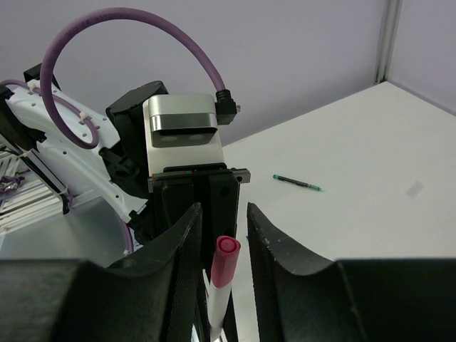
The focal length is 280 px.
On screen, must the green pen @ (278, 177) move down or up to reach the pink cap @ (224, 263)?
down
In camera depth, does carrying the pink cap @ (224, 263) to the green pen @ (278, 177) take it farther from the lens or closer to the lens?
farther
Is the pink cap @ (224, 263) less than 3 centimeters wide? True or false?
true
